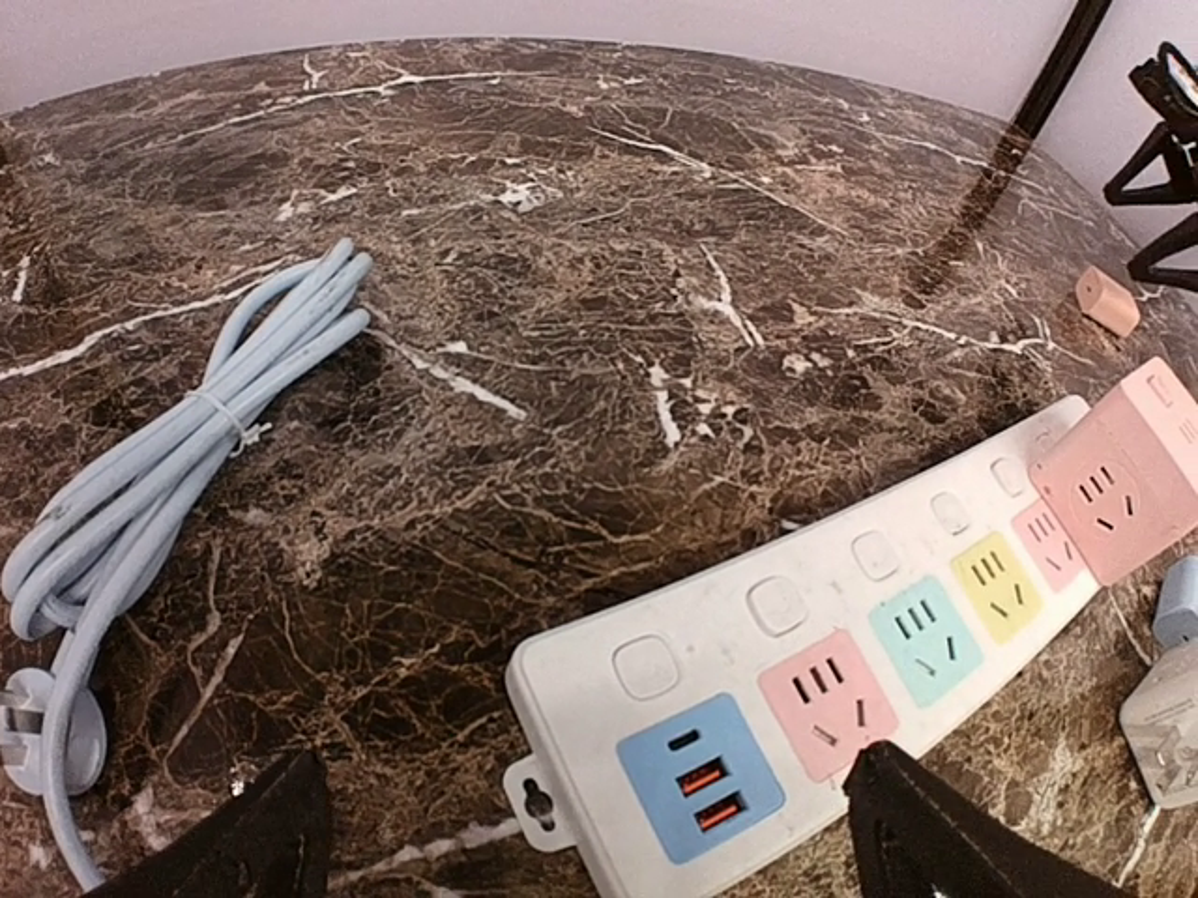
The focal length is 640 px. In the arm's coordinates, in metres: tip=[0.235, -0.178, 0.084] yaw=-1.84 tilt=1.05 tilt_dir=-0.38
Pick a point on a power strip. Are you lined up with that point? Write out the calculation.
Power strip: pixel (701, 715)
Spot straight below the gripper: (556, 811)
Gap right in the picture ≈ 0.034 m
Gap up in the picture ≈ 0.023 m
Picture right, in the arm's axes = (cos(yaw), sin(yaw)) = (cos(-1.84), sin(-1.84)) = (-0.266, -0.964)
Picture up, in the arm's axes = (-sin(yaw), cos(yaw)) = (0.964, -0.266)
Move = gap right × picture right + gap up × picture up = 0.034 × (-0.266, -0.964) + 0.023 × (0.964, -0.266) = (0.013, -0.039) m
Target = tip + move = (0.235, -0.178) + (0.013, -0.039) = (0.248, -0.217) m
Length of the move = √(0.013² + (-0.039)²) = 0.041 m
Lined up (within 0.02 m)? 0.041 ≥ 0.02, so no
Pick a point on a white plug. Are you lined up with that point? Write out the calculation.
White plug: pixel (81, 767)
Spot straight below the gripper: (556, 811)
Gap right in the picture ≈ -0.131 m
Gap up in the picture ≈ -0.007 m (measured parallel to the ground, though from here the point appears above the landing spot)
Picture right, in the arm's axes = (cos(yaw), sin(yaw)) = (cos(-1.84), sin(-1.84)) = (-0.266, -0.964)
Picture up, in the arm's axes = (-sin(yaw), cos(yaw)) = (0.964, -0.266)
Move = gap right × picture right + gap up × picture up = -0.131 × (-0.266, -0.964) + (-0.007) × (0.964, -0.266) = (0.028, 0.128) m
Target = tip + move = (0.235, -0.178) + (0.028, 0.128) = (0.263, -0.050) m
Length of the move = √(0.028² + 0.128²) = 0.131 m
Lined up (within 0.02 m)? 0.131 ≥ 0.02, so no
